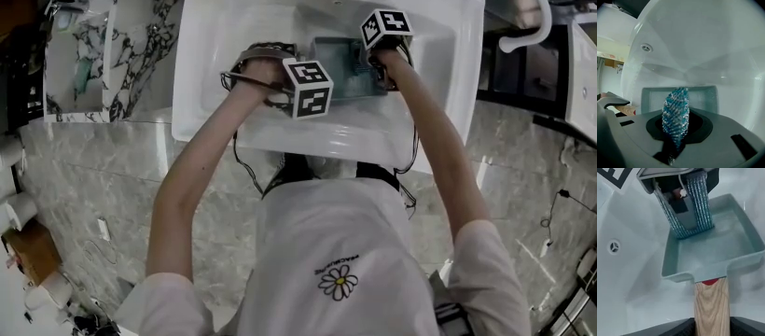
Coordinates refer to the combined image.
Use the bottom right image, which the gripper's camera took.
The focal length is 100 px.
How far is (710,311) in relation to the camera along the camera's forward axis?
3.21 inches

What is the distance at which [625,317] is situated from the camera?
157mm

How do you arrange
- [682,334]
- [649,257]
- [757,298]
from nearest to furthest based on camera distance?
1. [682,334]
2. [757,298]
3. [649,257]

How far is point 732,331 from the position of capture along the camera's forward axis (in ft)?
0.20

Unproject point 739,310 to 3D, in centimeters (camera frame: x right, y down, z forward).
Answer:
(8.7, 9.0, 11.9)

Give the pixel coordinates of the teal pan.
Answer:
(722,243)

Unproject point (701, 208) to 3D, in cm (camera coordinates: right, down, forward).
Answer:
(3.2, -7.6, 16.9)

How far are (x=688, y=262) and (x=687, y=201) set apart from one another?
0.339 ft

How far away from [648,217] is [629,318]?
0.716ft

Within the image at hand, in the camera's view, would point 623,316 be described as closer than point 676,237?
Yes

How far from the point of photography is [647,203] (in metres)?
0.24

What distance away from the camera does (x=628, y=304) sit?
0.17m

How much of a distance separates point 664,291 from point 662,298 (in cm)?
1.9

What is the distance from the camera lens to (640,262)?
0.22 metres

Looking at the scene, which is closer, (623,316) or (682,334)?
(682,334)

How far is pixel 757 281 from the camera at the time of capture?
0.13m

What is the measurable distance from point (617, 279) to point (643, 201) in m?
0.17

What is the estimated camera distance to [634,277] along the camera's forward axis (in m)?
0.20
